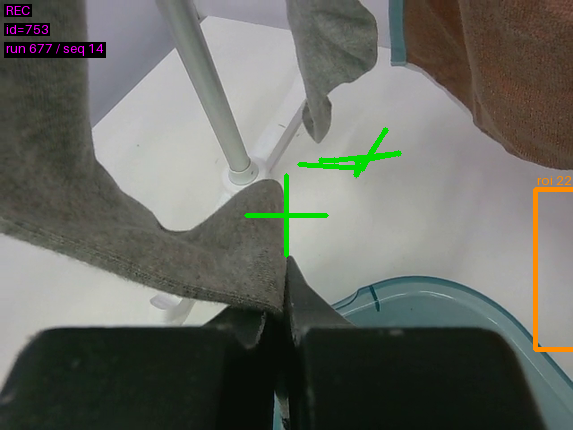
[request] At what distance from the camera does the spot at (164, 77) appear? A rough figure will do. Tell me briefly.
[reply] That's 24 in.
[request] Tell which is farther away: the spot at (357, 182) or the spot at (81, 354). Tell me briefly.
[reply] The spot at (357, 182) is more distant.
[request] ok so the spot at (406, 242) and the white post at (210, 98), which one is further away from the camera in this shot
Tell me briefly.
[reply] The spot at (406, 242) is farther.
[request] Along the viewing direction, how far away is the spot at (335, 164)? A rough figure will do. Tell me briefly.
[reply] 17 in or so.
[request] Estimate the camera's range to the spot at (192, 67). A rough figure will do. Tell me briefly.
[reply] 11 in.
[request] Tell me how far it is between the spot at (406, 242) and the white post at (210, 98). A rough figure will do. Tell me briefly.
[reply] Estimated: 9 in.
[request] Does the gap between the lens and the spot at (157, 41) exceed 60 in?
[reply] no
